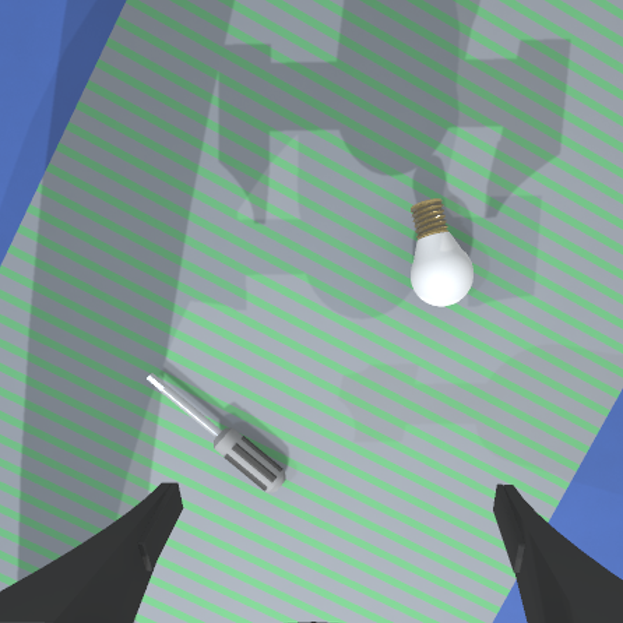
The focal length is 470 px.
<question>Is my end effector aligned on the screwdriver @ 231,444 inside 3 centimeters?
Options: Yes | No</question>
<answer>No</answer>
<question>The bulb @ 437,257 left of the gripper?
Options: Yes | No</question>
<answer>No</answer>
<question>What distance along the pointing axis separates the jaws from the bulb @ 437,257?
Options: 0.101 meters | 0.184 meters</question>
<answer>0.101 meters</answer>
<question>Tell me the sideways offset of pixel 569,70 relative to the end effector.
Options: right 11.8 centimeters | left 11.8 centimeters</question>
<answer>right 11.8 centimeters</answer>
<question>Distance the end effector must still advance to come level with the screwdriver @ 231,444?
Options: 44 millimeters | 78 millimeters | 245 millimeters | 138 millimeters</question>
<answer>78 millimeters</answer>
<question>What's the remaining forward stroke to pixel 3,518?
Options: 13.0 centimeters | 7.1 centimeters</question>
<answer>7.1 centimeters</answer>
